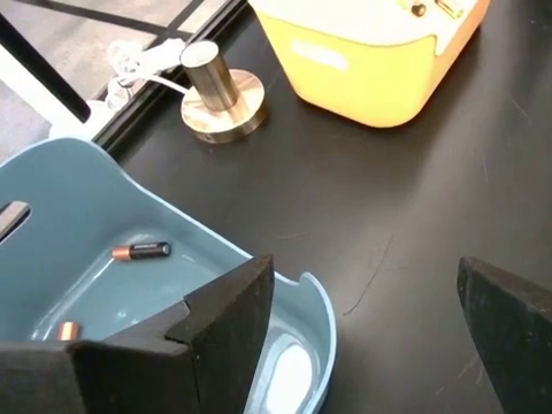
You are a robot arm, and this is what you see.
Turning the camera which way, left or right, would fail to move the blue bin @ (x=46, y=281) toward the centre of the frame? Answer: right
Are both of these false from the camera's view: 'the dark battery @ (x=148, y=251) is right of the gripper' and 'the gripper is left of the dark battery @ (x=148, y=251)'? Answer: yes
